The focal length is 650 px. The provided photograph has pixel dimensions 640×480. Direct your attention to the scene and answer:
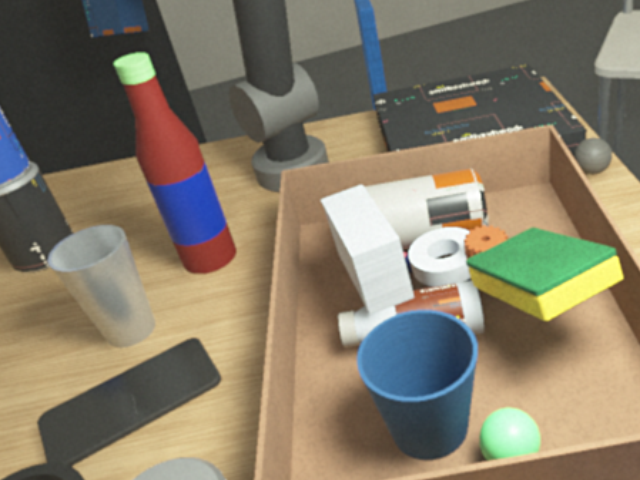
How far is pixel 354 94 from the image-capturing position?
9.225ft

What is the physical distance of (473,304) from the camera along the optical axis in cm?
53.7

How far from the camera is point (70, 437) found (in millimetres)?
573

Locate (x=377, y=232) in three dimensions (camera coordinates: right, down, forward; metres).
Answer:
(0.048, -0.006, 0.530)

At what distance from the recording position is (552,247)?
49.3 cm

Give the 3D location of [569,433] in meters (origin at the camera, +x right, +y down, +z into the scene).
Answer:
(0.185, 0.144, 0.465)

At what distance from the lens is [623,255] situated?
0.515 meters

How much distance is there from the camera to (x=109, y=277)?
0.607 m

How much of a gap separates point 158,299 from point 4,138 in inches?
9.04

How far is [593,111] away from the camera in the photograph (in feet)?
7.517

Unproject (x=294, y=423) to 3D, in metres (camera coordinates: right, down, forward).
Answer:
(-0.018, 0.148, 0.535)

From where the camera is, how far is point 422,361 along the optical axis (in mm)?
503

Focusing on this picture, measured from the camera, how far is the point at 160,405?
0.579 m
